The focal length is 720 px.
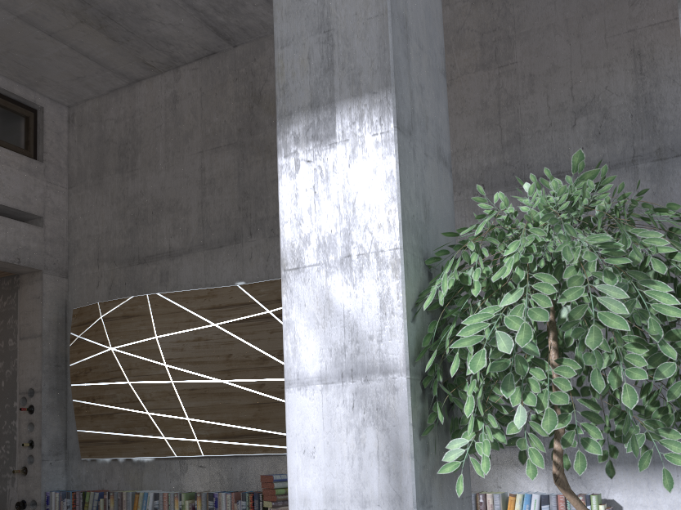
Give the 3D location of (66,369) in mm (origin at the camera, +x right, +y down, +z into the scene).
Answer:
(-2852, 1178, 7300)

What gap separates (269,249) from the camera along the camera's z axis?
6.42 meters

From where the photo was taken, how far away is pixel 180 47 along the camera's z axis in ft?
23.0

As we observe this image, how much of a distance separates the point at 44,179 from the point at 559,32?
5.13 meters

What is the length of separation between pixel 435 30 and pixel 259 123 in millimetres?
4290

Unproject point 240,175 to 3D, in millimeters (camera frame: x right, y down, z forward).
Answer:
(-918, -720, 6732)

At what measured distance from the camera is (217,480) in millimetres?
6188

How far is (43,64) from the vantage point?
7.17 metres

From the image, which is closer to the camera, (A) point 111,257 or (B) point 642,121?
(B) point 642,121

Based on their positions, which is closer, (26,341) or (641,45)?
(641,45)

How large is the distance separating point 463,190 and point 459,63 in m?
1.02

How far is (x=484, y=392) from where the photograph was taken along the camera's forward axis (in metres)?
2.08

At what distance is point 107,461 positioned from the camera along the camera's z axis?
269 inches

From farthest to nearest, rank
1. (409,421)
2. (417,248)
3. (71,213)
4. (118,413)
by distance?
(71,213) > (118,413) > (417,248) > (409,421)

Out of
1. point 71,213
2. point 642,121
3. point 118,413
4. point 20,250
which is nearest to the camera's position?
point 642,121

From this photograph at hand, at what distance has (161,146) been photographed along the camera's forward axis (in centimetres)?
727

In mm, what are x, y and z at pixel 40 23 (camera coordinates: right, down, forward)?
(-2618, -1998, 6520)

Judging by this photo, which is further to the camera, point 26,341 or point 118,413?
point 26,341

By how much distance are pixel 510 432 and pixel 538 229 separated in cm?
53

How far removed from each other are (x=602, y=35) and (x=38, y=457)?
6173 mm

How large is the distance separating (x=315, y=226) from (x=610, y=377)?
0.94 meters

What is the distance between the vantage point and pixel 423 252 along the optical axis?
7.20ft

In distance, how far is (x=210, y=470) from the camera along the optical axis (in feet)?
20.5
